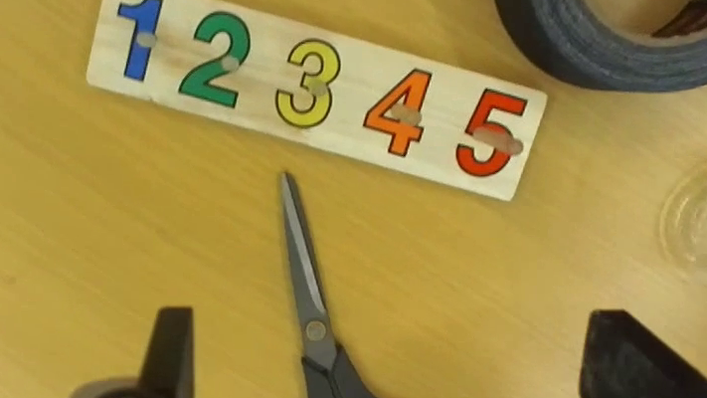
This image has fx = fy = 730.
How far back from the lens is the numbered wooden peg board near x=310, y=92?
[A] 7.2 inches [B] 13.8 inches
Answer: B
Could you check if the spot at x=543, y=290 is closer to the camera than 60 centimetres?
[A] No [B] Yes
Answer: B
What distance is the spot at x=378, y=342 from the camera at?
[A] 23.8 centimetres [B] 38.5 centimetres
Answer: B
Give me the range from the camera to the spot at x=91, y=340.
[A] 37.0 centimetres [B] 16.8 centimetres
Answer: A
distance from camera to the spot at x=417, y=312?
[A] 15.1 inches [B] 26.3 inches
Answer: A
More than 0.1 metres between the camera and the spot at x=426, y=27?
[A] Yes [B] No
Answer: A
